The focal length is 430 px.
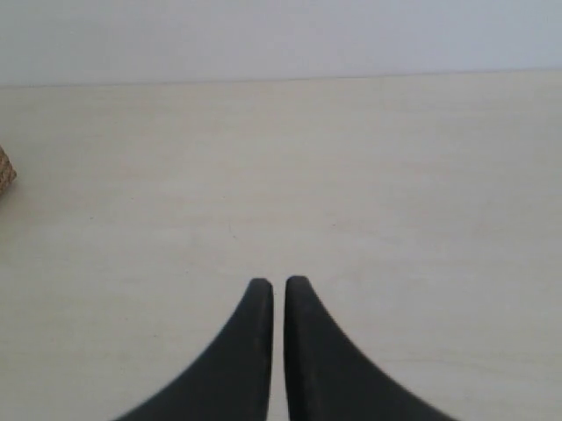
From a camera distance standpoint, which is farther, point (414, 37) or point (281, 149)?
point (414, 37)

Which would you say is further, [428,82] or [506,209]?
[428,82]

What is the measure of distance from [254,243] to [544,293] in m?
0.229

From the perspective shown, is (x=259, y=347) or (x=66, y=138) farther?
(x=66, y=138)

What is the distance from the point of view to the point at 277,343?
11.0 cm

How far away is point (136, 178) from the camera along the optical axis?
19.20 inches

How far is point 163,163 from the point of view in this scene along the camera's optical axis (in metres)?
0.508

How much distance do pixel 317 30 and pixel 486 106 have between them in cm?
24.7

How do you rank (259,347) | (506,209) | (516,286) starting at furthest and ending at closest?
(506,209), (516,286), (259,347)

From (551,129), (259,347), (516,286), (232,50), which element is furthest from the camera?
(232,50)

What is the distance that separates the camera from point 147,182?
47.9 centimetres

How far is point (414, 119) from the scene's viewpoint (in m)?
0.536

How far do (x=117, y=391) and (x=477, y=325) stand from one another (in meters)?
0.248

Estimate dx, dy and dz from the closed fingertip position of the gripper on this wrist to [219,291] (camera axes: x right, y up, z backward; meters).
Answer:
(-0.047, -0.047, -0.227)

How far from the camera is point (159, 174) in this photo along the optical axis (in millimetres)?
490

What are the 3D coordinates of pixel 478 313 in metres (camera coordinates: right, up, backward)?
(0.141, -0.086, -0.311)

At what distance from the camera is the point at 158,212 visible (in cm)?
43.6

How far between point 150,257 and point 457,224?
27.4 centimetres

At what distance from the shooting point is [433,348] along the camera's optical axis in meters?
0.293

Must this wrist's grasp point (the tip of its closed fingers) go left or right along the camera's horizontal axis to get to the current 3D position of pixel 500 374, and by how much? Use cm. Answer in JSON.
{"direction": "right", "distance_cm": 14.0}

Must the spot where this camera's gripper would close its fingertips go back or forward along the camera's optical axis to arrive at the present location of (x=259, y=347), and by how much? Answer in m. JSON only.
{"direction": "back", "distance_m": 0.039}

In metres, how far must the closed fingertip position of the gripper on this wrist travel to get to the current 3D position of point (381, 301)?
0.226

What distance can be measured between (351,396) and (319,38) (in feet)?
1.999

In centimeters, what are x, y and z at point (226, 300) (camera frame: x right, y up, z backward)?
(-4.1, -8.4, -34.0)

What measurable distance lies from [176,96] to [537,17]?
505mm

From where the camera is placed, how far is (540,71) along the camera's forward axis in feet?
2.003

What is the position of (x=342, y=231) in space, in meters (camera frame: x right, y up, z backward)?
(0.057, -0.035, -0.389)
